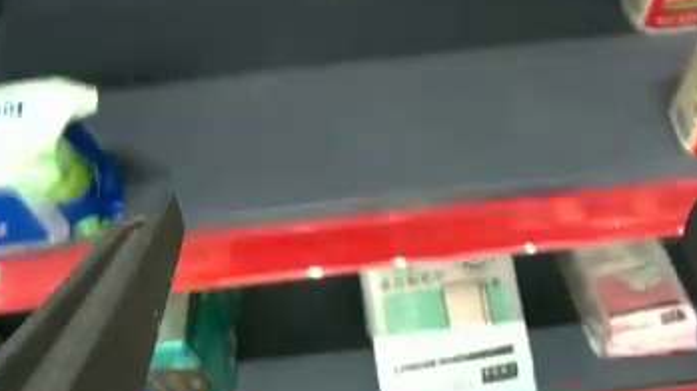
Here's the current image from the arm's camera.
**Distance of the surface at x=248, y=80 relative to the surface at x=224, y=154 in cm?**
~7.3 centimetres

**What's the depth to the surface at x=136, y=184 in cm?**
~43.2 centimetres

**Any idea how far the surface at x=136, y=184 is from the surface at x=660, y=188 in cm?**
~33.3 centimetres

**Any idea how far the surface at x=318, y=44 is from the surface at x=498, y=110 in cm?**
~14.8 centimetres

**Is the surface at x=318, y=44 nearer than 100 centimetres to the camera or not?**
yes

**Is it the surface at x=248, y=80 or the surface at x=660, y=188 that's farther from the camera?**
the surface at x=248, y=80

